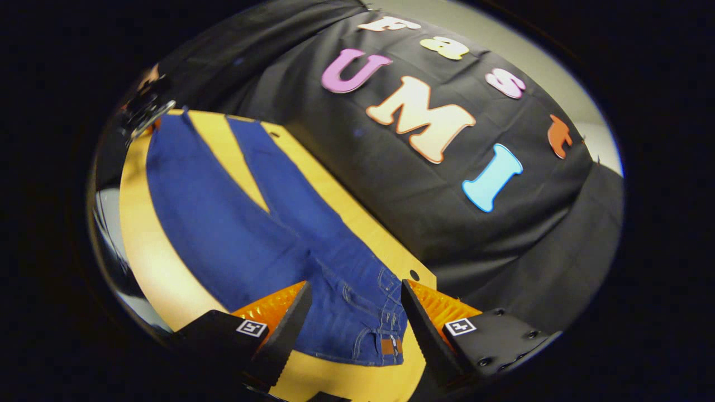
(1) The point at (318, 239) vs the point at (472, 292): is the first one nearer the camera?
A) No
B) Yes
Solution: B
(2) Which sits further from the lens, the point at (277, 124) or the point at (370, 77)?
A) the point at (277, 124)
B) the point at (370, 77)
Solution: A
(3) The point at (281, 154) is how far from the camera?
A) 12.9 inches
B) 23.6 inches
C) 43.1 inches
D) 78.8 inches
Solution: B
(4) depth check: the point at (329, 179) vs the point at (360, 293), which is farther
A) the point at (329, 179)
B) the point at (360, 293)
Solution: A
